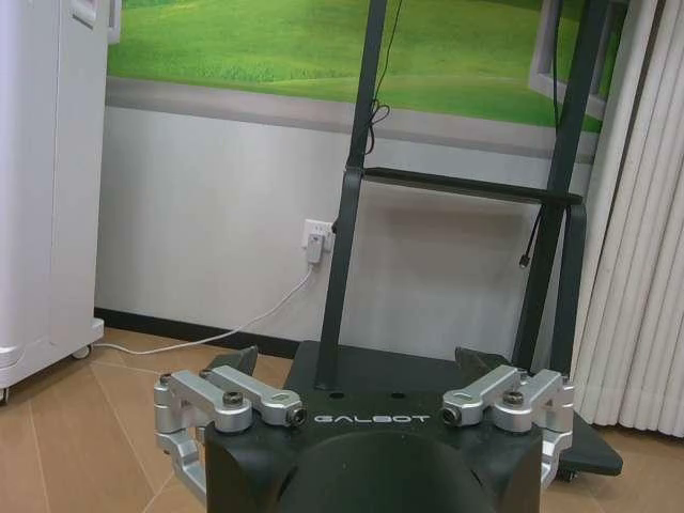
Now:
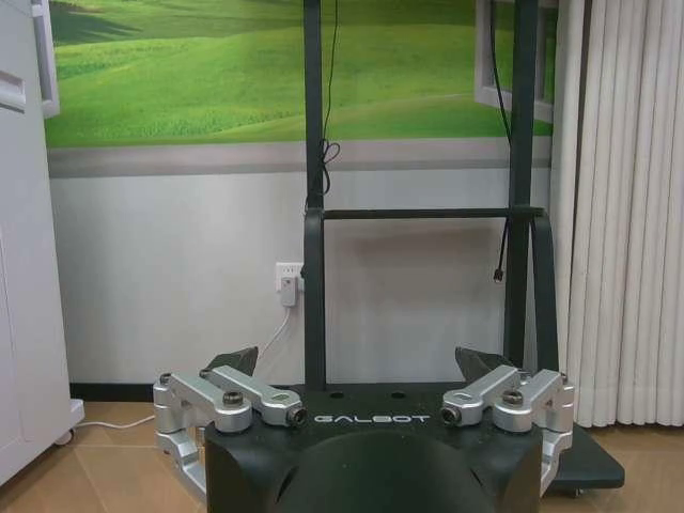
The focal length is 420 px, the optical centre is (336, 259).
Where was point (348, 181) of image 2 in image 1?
[390, 149]
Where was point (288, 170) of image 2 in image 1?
[332, 130]
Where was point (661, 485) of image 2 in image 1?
[655, 484]
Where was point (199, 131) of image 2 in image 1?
[251, 79]
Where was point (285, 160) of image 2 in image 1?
[331, 120]
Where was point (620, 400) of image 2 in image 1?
[625, 402]
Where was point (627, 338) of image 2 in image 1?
[643, 342]
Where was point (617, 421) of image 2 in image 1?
[618, 423]
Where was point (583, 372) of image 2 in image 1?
[593, 369]
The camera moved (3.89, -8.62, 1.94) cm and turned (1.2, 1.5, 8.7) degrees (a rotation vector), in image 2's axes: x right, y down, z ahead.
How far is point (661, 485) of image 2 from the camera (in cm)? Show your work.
In image 1: (655, 484)
Lens distortion: small
With the camera's turn undone = (655, 484) rotated by (-1.2, -1.5, -8.7) degrees = (672, 441)
Disparity in y = 441 − 485 = -44 px
Pixels from centre = 441 − 259 = 182 px
Depth = (focal length × move down − pixels from centre × move ahead) / disparity = (420 × (-8.62) − 182 × 1.94) / (-44) = (-3620.4 − 353.08) / (-44) = -3973.48 / (-44) = 90.3 cm
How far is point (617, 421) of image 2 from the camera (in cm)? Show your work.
In image 1: (618, 423)
Lens distortion: small
With the camera's turn undone = (618, 423) rotated by (-1.2, -1.5, -8.7) degrees = (626, 387)
Disparity in y = 387 − 421 = -34 px
Pixels from centre = 387 − 259 = 128 px
Depth = (focal length × move down − pixels from centre × move ahead) / disparity = (420 × (-8.62) − 128 × 1.94) / (-34) = (-3620.4 − 248.32) / (-34) = -3868.72 / (-34) = 113.8 cm
